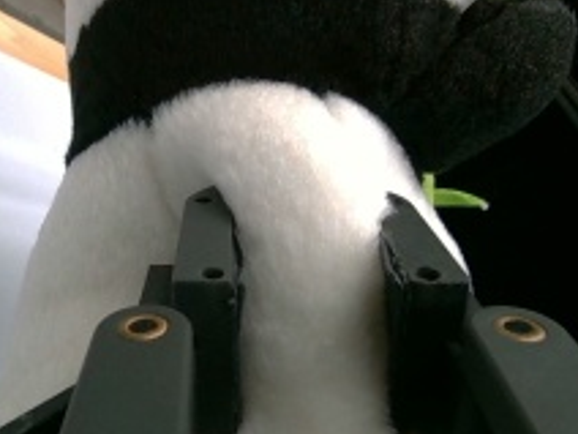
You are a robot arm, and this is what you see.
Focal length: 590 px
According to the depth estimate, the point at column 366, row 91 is 12.1 cm from the camera.
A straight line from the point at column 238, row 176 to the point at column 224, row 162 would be 0.5 cm long.
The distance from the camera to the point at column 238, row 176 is 10.0 cm.
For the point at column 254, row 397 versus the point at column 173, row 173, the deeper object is the point at column 173, row 173.
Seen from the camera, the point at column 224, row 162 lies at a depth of 10.3 cm.
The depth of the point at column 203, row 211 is 9.8 cm.
